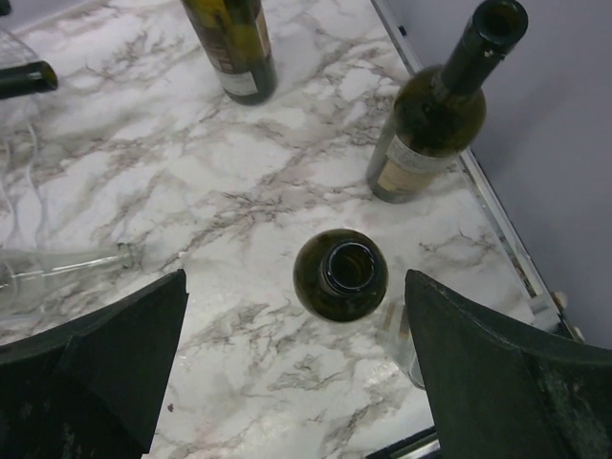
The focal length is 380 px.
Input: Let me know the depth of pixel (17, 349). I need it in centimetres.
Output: 7.8
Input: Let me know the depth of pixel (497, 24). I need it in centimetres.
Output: 19.8
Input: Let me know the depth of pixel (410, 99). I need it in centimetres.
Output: 28.9
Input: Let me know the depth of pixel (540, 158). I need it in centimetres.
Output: 41.3
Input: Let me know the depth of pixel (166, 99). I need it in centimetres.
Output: 51.3
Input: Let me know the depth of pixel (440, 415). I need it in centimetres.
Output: 11.3
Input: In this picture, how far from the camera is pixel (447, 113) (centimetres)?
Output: 27.5
